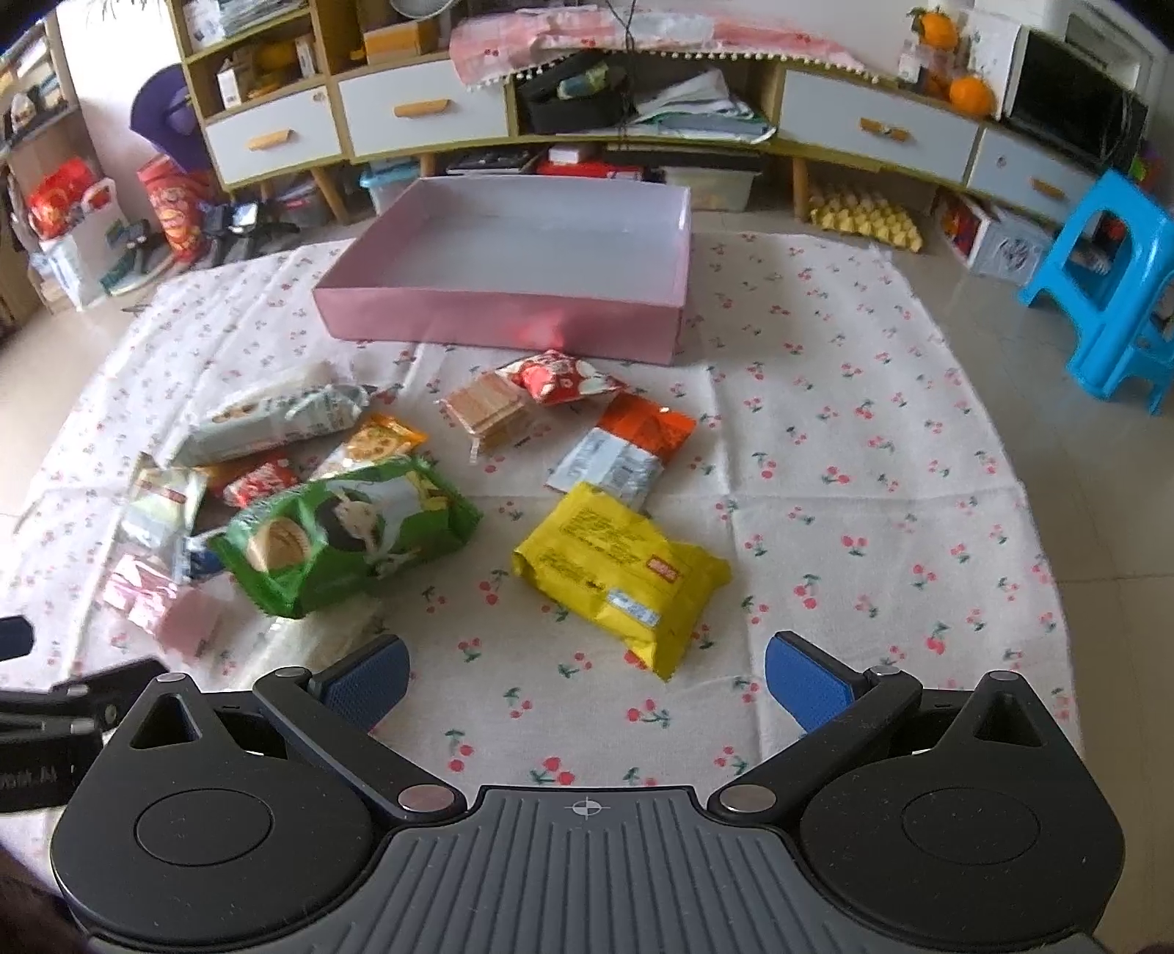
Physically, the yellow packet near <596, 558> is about 8.3 centimetres in length.
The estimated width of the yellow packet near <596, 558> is 5.2 centimetres.
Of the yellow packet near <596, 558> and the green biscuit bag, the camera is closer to the green biscuit bag.
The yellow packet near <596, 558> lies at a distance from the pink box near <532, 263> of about 28.6 centimetres.
